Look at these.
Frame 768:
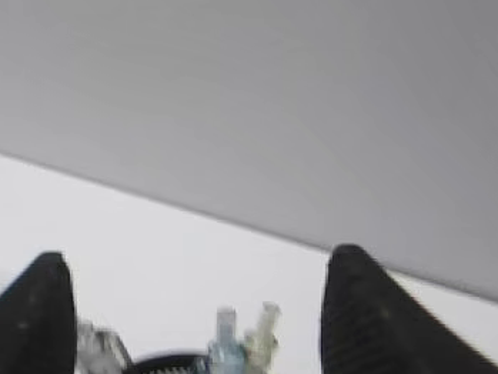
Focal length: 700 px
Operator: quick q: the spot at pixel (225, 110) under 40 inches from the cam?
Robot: Yep.
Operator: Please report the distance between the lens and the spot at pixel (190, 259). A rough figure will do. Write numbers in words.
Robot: Fifteen inches.
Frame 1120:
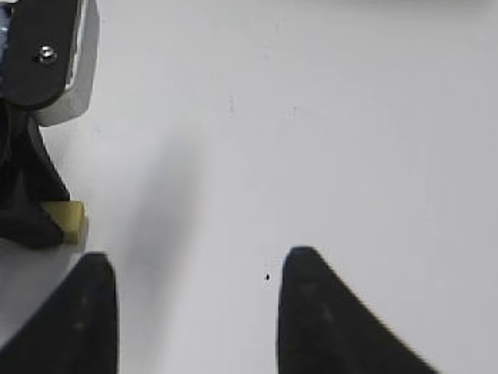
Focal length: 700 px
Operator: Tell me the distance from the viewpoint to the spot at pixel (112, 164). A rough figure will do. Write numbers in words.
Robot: Sixteen inches.
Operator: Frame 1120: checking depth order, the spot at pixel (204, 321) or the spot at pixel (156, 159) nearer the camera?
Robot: The spot at pixel (204, 321).
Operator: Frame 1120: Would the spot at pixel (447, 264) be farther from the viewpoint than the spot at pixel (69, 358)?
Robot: Yep.
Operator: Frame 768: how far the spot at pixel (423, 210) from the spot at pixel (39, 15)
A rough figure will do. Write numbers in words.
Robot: Ten inches.
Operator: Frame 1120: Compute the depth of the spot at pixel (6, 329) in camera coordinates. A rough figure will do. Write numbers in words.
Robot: Fourteen inches.
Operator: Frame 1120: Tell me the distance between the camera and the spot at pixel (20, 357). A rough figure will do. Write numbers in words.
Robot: Three inches.
